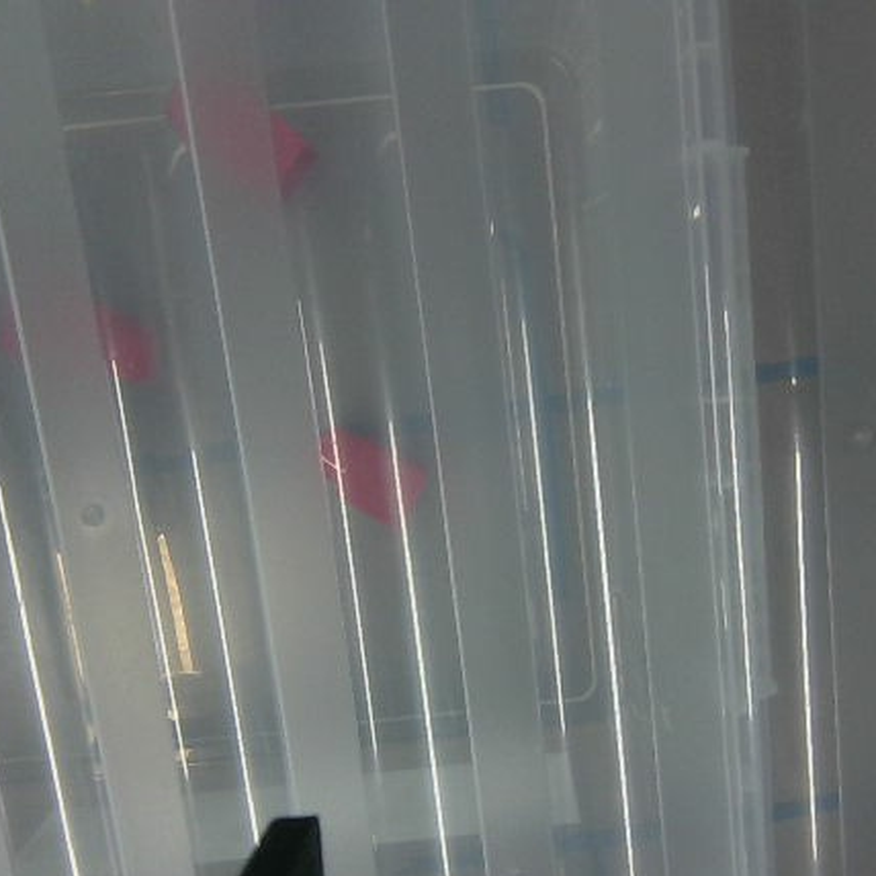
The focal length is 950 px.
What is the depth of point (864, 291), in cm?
47.3
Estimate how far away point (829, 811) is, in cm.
52.0
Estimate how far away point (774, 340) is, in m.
0.475
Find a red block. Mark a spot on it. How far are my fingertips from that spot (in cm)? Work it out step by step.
Where the fingertips would meet: pixel (608, 840), depth: about 16.0 cm
Red block: pixel (357, 465), depth: about 46.9 cm
Forward = object depth - fingertip depth = 46.9 - 16.0 = 30.9 cm
Right of the fingertips: about -10.4 cm
Down from the fingertips: about -7.0 cm
Distance = sqrt(forward^2 + right^2 + down^2) = sqrt(30.9^2 + (-10.4)^2 + (-7.0)^2) = 33.3 cm
